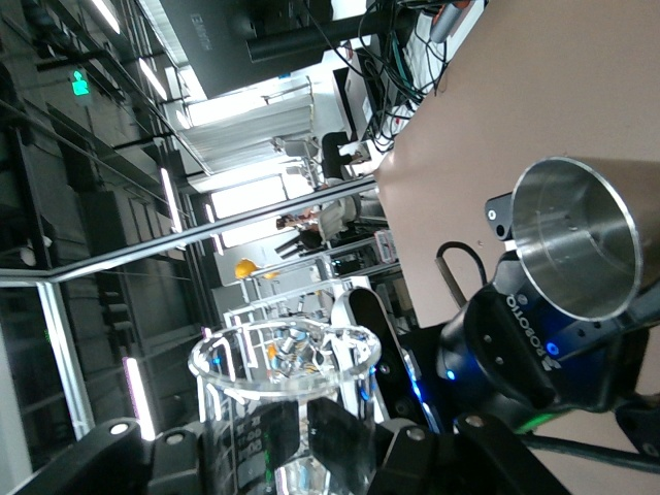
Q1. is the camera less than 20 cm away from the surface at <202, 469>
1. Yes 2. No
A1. 1.

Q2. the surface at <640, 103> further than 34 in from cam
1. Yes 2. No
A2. 2.

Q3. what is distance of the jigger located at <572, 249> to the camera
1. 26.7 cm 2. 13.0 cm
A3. 2.

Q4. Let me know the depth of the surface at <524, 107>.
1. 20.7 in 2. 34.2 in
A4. 1.

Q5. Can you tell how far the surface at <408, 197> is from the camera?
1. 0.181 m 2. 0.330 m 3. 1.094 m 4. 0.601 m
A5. 3.

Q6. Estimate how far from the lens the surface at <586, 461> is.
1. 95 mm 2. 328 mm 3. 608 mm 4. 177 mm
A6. 3.

